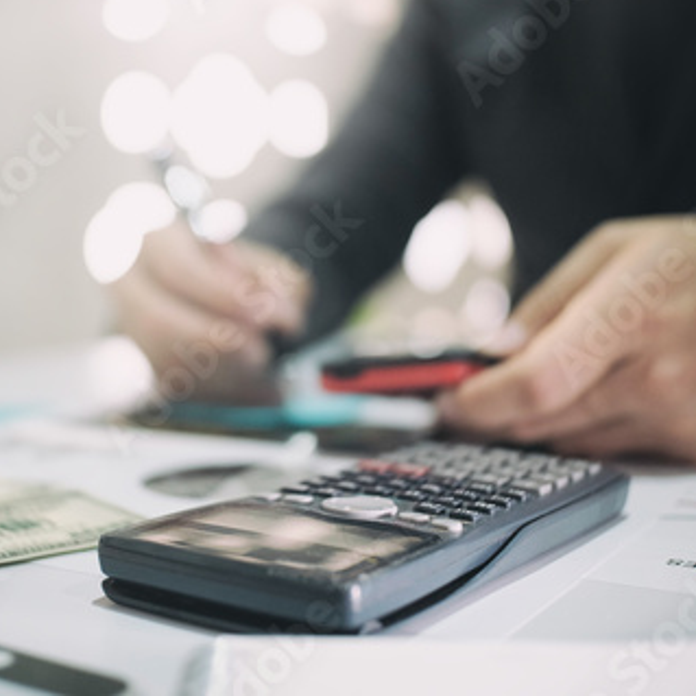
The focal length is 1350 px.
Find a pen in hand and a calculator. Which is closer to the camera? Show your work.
Pen in hand: pixel (193, 208), depth ≈ 66.5 cm
Calculator: pixel (361, 540), depth ≈ 37.7 cm
Depths: 37.7 < 66.5
Closer: calculator
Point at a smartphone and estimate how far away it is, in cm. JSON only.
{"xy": [404, 372], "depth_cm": 53.3}
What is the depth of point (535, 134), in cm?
81.9
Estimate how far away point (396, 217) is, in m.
0.886
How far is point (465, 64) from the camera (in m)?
0.856
